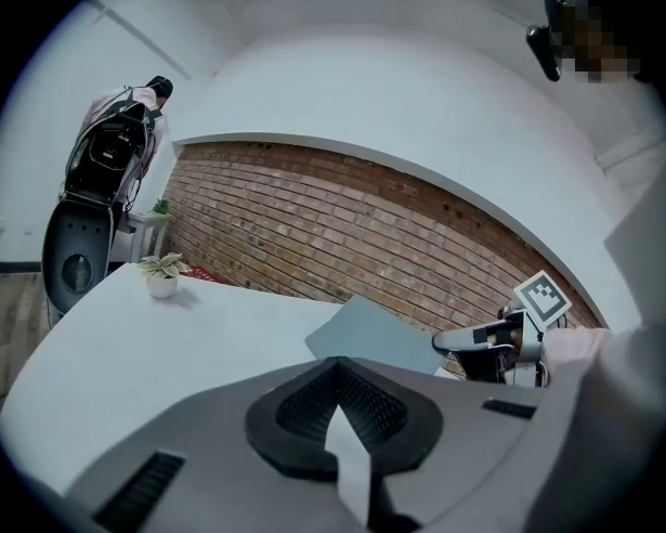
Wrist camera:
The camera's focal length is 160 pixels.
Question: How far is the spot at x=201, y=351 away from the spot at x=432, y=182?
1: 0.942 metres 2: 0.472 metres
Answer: 1

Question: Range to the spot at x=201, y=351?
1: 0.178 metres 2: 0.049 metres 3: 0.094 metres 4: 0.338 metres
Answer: 1

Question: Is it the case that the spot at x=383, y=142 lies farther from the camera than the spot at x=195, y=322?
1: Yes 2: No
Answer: 1

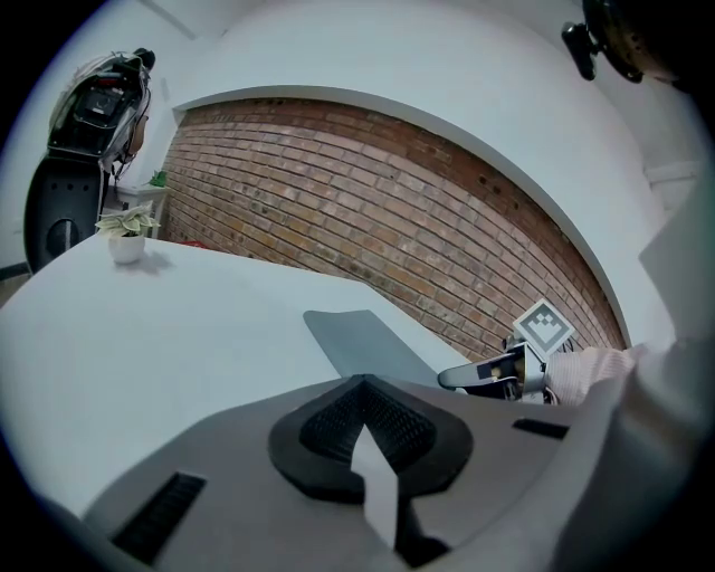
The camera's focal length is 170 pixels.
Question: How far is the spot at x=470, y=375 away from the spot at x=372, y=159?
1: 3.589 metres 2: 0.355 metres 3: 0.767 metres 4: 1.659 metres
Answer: 3

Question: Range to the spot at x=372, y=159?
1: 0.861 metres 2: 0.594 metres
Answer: 2

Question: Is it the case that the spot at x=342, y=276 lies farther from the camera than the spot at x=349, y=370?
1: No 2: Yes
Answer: 2

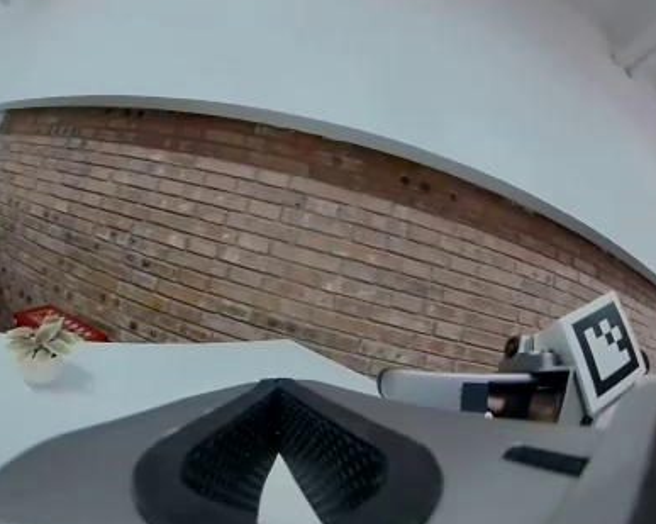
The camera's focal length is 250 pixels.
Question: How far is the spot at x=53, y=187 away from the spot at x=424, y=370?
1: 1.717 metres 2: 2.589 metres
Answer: 1

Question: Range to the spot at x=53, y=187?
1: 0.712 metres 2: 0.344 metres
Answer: 1

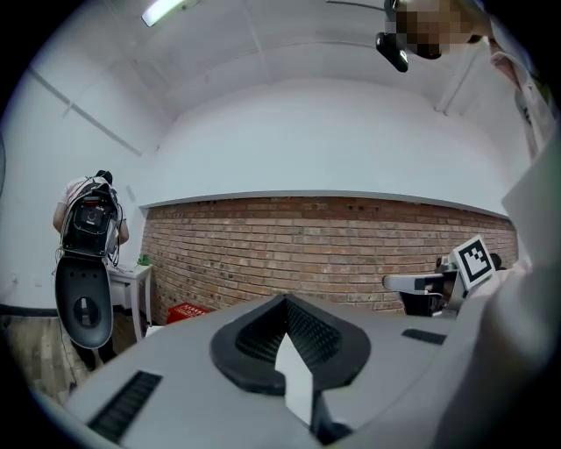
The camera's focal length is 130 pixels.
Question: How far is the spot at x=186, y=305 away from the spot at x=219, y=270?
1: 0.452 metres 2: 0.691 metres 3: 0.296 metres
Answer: 1

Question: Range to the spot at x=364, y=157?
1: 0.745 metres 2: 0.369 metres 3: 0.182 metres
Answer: 1

